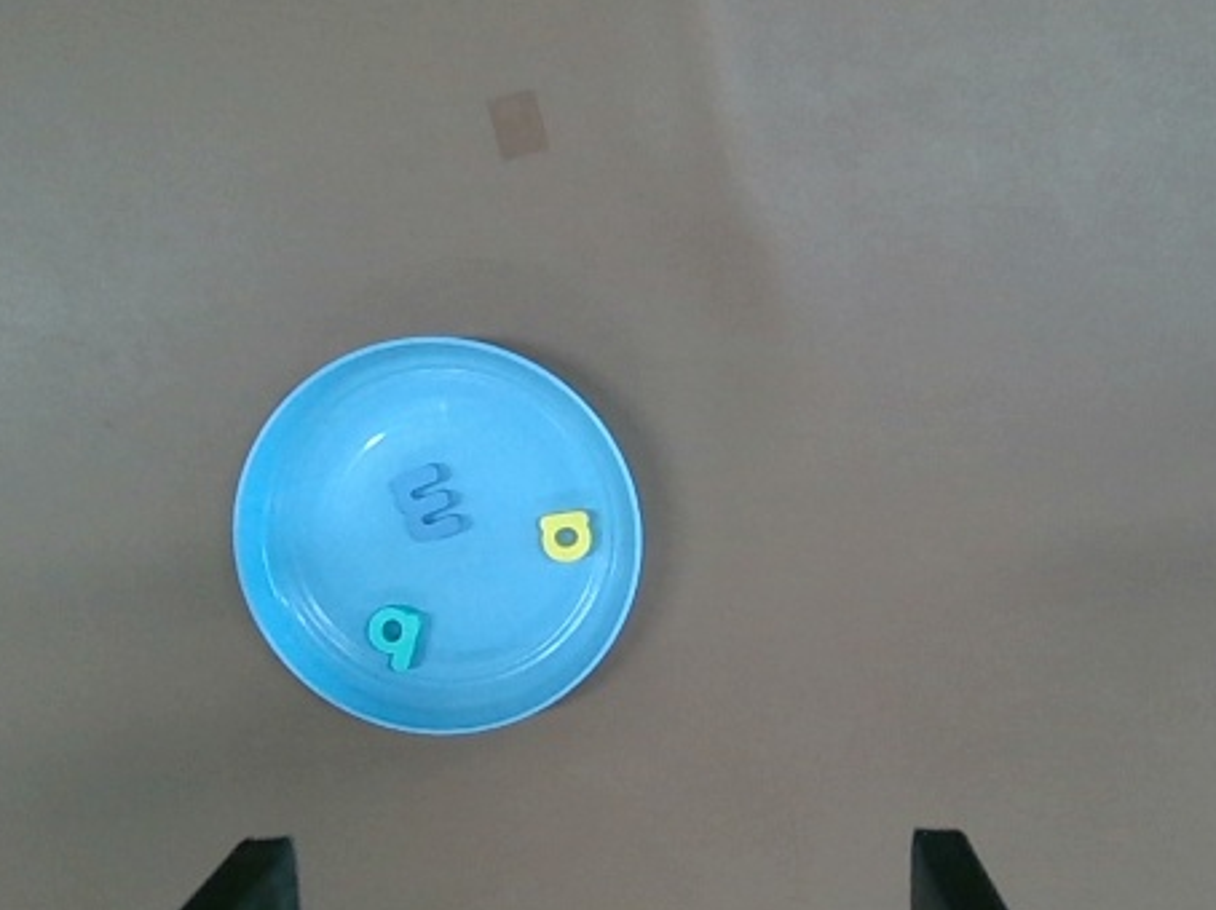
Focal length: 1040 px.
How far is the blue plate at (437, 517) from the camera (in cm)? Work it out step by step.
Physical span ≈ 19.8 cm
Edge pixels: (234, 535), (641, 535)
Span in the image = 641 - 234 = 407 px
Distance = focal length × physical span / span in the image = 1040 × 19.8 / 407 = 50.6 cm
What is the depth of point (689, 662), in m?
0.54
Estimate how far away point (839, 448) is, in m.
0.53
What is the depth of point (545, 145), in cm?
50.6
